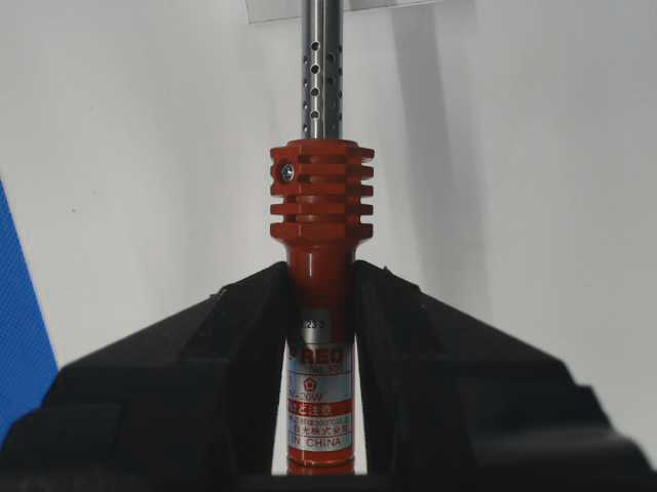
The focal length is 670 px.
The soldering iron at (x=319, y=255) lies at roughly 6.1 inches from the camera.
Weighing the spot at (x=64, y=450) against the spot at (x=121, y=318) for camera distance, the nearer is the spot at (x=64, y=450).
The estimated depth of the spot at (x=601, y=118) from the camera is 8.7 inches.
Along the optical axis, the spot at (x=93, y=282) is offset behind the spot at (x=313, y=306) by 3.0 inches.
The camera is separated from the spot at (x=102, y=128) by 8.4 inches.
